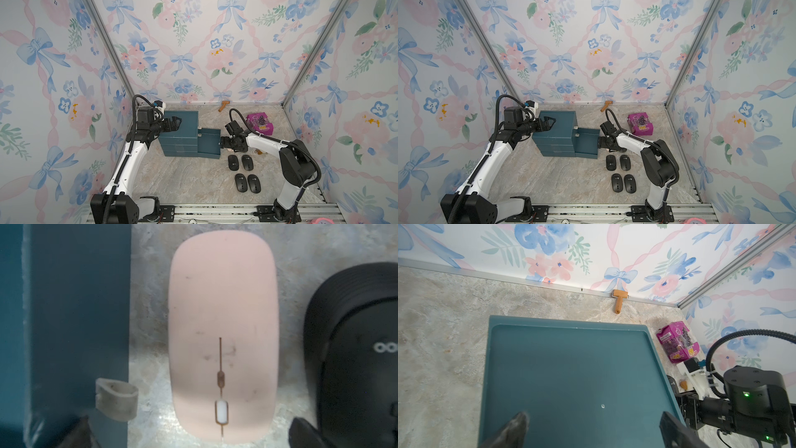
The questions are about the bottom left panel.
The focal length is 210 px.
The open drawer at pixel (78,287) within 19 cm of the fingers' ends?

yes

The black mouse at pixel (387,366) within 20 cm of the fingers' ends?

yes

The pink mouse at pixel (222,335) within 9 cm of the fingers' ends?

yes

